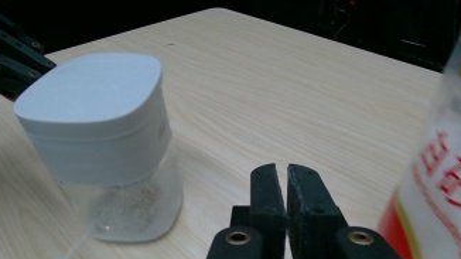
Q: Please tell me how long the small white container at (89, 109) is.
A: 13.7 cm.
